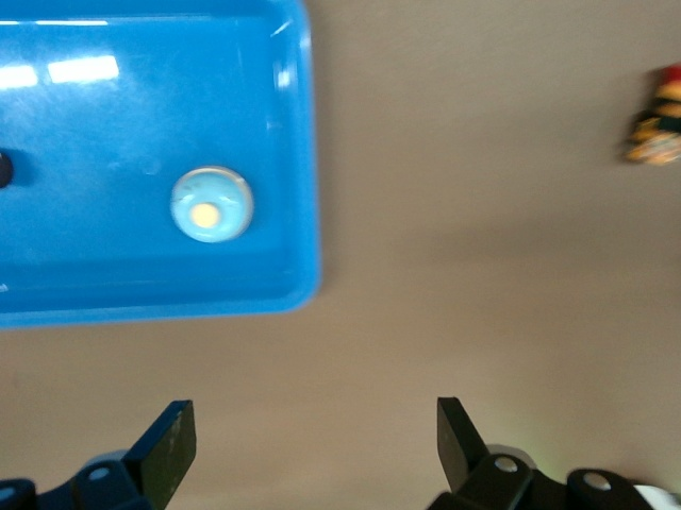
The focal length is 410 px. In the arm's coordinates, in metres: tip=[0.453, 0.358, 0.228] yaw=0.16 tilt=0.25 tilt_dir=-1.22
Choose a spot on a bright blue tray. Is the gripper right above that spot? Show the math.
Bright blue tray: at (193, 84)
Where the gripper would land: (315, 244)
Offset right in the picture ≈ -0.093 m
Offset up in the picture ≈ 0.129 m
Picture right, in the arm's axes = (cos(yaw), sin(yaw)) = (cos(0.16), sin(0.16)) = (0.987, 0.159)
Picture up, in the arm's axes = (-sin(yaw), cos(yaw)) = (-0.159, 0.987)
Move = offset right · picture right + offset up · picture up = -0.093 · (0.987, 0.159) + 0.129 · (-0.159, 0.987) = (-0.112, 0.113) m
Target = tip + move = (0.453, 0.358) + (-0.112, 0.113) = (0.341, 0.471) m
Distance to move = √((-0.112)² + 0.113²) = 0.159 m
Lined up (within 0.02 m)? 0.159 ≥ 0.02, so no
